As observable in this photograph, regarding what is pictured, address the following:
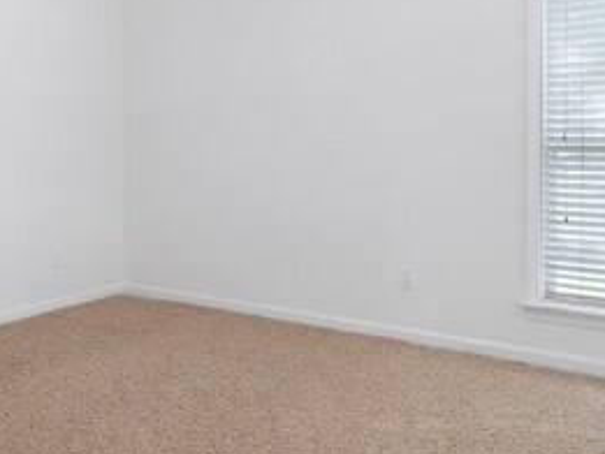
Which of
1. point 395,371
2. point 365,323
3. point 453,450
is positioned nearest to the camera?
point 453,450

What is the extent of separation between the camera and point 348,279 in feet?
14.3

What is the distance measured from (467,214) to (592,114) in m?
0.74

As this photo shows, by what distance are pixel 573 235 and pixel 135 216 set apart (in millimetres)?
2668

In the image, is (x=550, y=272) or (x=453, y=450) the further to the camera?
(x=550, y=272)

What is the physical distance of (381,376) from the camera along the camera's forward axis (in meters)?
3.59

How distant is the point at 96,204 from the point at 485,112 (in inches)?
97.2

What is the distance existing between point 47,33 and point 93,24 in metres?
0.45

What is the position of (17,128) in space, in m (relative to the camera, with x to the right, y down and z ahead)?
(-1.69, -0.58, 4.12)

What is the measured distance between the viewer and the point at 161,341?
3.94 metres

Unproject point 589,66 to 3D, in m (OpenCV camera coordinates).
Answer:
(1.29, -0.77, 3.71)

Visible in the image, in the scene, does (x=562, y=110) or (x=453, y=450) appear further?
(x=562, y=110)

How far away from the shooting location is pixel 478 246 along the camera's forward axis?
4014mm

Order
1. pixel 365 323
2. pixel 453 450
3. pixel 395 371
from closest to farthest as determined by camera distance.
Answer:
pixel 453 450 < pixel 395 371 < pixel 365 323

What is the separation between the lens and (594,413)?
3.30 metres

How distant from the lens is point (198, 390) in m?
3.22

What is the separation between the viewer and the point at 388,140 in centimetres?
417

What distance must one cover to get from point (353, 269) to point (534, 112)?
1256 mm

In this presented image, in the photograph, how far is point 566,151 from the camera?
3.81m

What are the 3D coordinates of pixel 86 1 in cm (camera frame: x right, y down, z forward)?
(-142, -150, 459)

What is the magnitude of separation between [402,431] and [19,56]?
2.91 metres

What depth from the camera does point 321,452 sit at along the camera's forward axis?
2.68 meters

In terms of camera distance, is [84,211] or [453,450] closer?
[453,450]
